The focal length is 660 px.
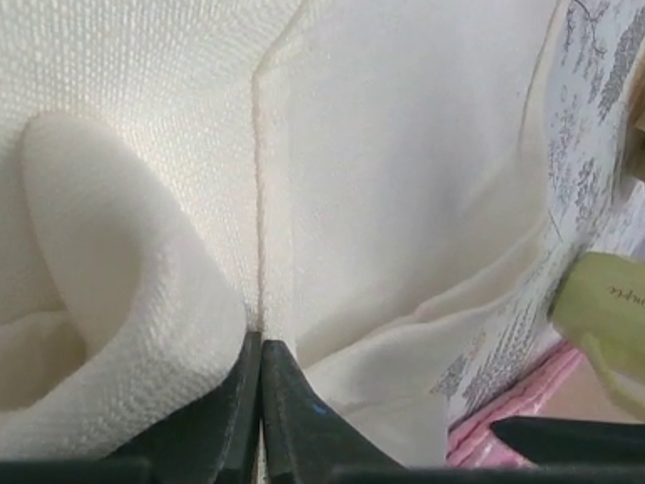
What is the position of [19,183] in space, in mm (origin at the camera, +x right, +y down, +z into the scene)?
(-41, -8, 86)

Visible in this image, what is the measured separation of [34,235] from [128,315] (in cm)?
1.8

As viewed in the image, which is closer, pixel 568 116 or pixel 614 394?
pixel 568 116

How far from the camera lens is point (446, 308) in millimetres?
225

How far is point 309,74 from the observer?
0.134m

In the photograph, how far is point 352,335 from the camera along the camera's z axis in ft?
0.646

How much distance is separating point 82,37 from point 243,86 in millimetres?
39

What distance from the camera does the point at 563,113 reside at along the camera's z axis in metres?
0.307

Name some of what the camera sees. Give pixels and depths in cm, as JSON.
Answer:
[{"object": "napkin", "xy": [159, 99], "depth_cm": 10.3}]

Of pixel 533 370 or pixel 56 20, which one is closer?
pixel 56 20

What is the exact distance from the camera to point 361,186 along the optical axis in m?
0.168

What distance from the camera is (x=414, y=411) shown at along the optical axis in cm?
24.3

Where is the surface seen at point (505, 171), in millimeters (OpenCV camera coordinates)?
(68, -26, 253)

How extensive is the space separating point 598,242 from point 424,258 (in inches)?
15.10

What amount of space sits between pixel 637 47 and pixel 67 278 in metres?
0.373

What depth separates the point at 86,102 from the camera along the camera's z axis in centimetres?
9.1

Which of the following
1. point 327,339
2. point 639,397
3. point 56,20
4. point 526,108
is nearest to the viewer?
point 56,20

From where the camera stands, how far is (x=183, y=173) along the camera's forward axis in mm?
114
